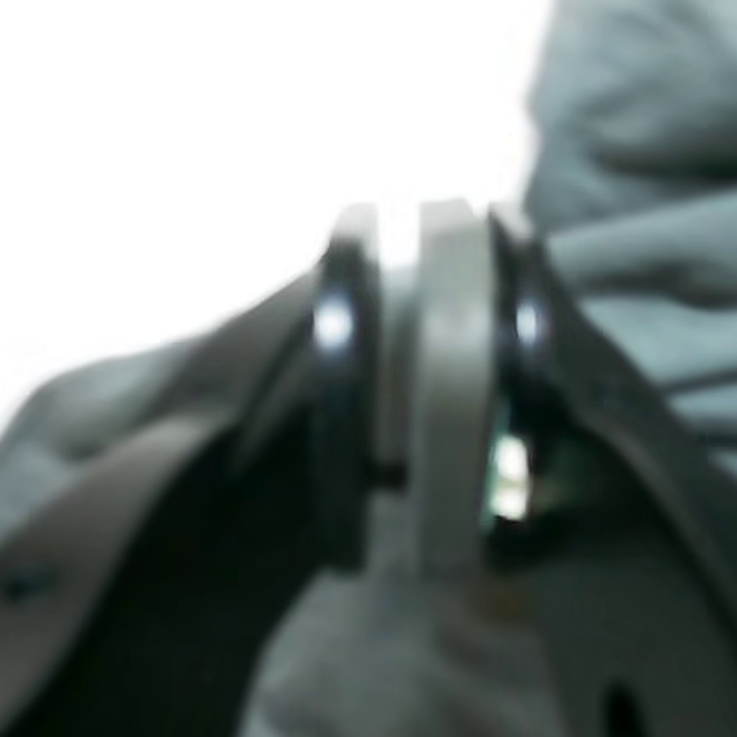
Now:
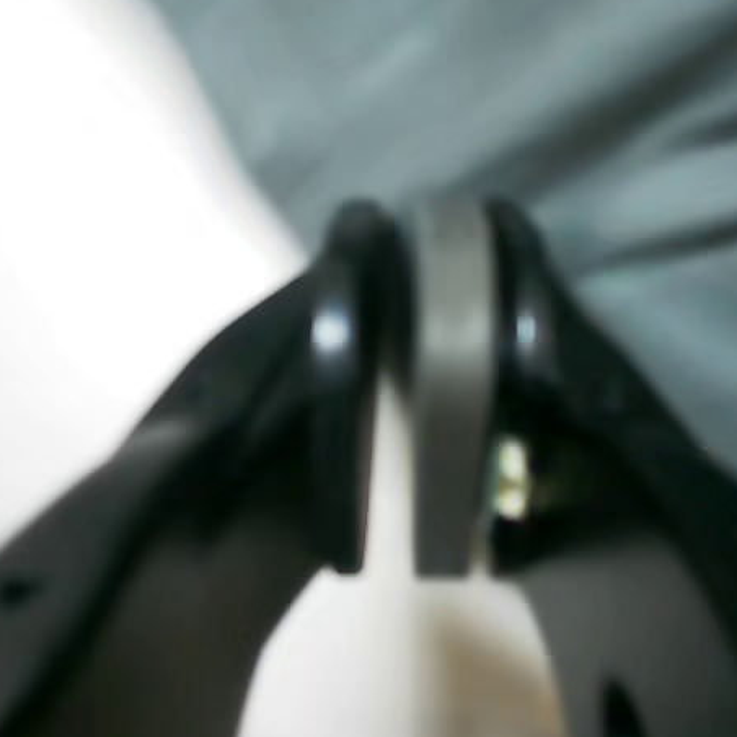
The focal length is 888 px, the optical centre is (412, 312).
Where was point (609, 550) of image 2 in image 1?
on the gripper
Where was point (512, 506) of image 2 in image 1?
on the gripper
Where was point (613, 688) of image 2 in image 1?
on the gripper
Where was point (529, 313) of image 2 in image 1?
on the gripper
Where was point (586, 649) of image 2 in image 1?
on the gripper
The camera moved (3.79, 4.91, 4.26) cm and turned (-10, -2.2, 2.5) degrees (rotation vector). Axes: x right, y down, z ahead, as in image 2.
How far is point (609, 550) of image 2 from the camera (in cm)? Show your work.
In image 1: it moves with the camera, so can't triangulate
Estimated depth ≈ 7.9 cm
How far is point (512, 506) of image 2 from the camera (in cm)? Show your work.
In image 1: it moves with the camera, so can't triangulate
Estimated depth ≈ 9.9 cm
